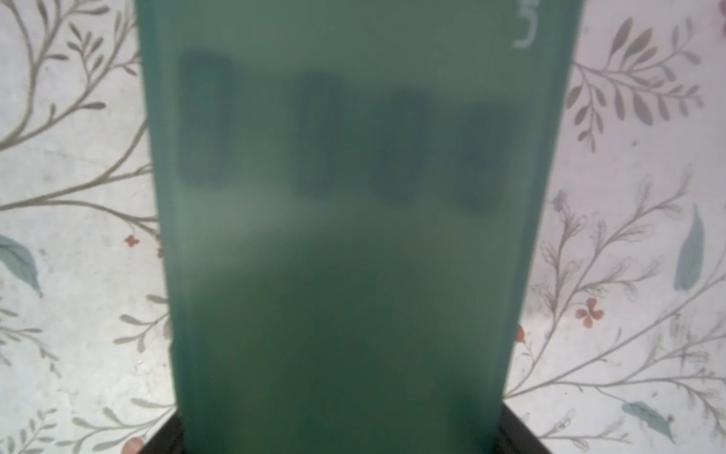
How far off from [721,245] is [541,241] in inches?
3.37

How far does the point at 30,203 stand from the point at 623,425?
0.825 feet

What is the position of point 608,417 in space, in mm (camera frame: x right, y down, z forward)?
(110, 80, 157)

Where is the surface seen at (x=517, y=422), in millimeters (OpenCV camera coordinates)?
(36, 43, 81)

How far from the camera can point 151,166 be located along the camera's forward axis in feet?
0.34

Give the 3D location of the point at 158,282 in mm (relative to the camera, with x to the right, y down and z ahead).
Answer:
(-73, 18, 110)

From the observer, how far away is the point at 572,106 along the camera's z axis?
0.424ft

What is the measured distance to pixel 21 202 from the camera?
98mm

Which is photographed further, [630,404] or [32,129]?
[630,404]

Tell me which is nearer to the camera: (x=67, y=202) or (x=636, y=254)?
(x=67, y=202)

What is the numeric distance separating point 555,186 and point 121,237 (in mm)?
161

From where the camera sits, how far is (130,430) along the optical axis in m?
0.12

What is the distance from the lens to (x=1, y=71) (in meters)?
0.09

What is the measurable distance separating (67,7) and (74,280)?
82mm

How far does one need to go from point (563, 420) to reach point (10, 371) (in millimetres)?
219

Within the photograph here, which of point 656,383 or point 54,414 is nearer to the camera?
point 54,414

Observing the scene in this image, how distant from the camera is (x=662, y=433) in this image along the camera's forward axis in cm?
16.4

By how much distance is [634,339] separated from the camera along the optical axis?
0.500ft

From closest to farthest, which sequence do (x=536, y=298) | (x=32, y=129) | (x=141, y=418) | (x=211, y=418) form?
(x=211, y=418) < (x=32, y=129) < (x=141, y=418) < (x=536, y=298)

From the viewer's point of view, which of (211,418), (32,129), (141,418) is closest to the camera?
(211,418)

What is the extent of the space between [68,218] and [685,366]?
25.8 centimetres

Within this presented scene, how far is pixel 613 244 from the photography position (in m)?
0.14

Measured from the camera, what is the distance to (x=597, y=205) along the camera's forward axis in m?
0.14
